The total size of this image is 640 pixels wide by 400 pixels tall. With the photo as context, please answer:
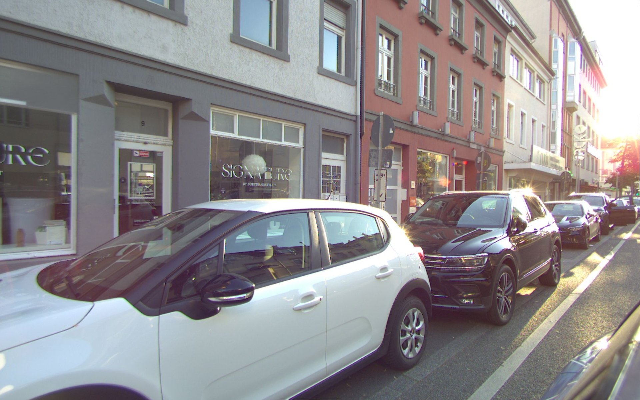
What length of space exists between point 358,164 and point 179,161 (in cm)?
474

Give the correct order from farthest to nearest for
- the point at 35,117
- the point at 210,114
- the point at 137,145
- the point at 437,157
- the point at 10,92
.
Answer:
the point at 437,157 → the point at 35,117 → the point at 210,114 → the point at 137,145 → the point at 10,92

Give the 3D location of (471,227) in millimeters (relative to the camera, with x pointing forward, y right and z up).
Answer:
(4333, 2035, -392)

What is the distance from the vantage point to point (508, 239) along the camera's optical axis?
419 centimetres

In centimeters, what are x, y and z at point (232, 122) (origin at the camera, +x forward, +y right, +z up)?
(669, -168, 143)

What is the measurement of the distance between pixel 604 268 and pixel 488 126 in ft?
32.8

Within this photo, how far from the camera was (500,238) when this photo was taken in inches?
155

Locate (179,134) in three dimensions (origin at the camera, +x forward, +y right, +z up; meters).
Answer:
(5.98, -2.46, 1.07)

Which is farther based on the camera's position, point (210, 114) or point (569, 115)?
point (569, 115)

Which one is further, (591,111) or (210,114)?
(591,111)

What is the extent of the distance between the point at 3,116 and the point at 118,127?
378cm

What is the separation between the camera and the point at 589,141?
3545 cm

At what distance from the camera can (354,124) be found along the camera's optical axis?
903 cm

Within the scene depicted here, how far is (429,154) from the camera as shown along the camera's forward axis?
12907 mm

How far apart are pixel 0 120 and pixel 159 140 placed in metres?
4.67

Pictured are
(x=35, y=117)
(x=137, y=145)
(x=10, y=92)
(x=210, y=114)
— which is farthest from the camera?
(x=35, y=117)

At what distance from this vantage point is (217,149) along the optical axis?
468 inches

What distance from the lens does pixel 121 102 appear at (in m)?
5.77

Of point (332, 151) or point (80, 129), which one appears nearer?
point (80, 129)

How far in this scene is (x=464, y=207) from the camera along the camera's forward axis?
6.06 meters

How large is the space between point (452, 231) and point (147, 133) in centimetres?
533

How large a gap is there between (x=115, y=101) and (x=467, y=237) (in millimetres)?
5918

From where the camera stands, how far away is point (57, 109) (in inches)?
185
